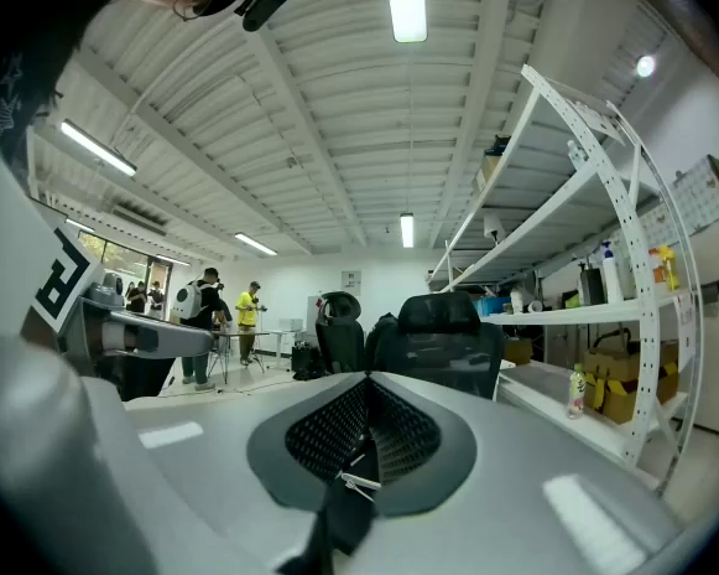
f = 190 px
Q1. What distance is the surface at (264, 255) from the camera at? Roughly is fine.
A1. 463cm.

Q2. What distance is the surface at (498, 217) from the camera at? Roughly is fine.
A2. 115cm.

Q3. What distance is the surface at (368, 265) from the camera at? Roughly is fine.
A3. 400cm.

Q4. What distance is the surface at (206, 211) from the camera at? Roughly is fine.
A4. 271cm.

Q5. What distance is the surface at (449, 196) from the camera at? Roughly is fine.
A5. 219cm.

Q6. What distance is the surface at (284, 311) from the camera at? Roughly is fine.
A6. 417cm.

